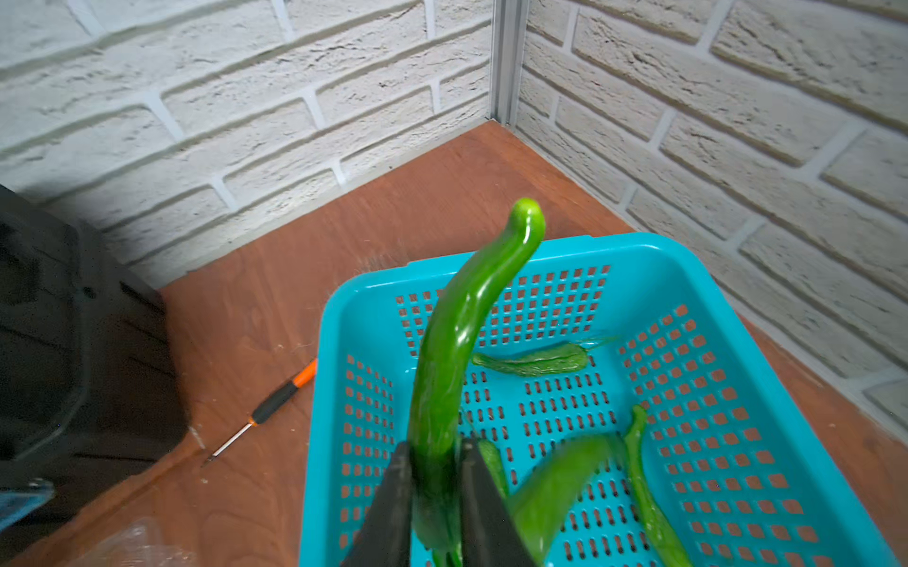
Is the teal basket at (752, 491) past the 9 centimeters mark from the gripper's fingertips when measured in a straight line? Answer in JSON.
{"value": true}
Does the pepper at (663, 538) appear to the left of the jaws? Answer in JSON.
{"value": false}
